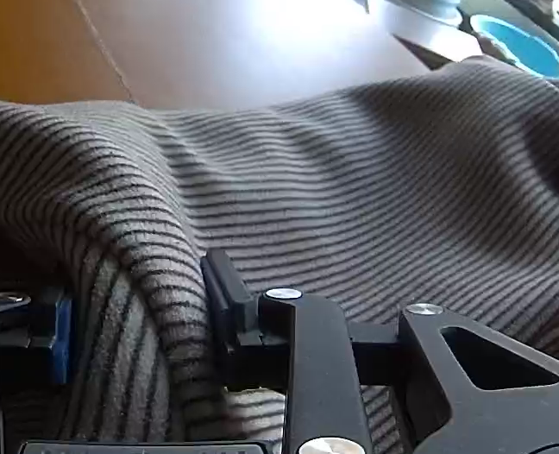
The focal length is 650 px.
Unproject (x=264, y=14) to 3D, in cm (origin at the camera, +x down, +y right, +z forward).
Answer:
(-15.7, -0.9, 46.3)

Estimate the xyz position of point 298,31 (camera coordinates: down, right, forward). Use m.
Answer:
(-0.142, 0.016, 0.463)

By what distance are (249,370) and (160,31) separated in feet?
1.08

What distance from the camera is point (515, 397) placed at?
0.08m

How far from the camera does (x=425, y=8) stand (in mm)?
2010

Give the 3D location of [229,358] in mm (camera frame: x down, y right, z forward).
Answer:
(22, -8, 107)

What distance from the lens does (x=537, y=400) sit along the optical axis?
77 millimetres

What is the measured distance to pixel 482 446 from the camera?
0.07m

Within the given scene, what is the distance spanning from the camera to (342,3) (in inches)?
21.16

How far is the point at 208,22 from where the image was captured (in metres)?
0.42

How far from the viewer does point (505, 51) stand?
1.73 m

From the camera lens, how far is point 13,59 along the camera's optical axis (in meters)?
0.32

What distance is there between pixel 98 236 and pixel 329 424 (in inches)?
2.54

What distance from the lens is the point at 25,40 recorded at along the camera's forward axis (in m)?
0.33
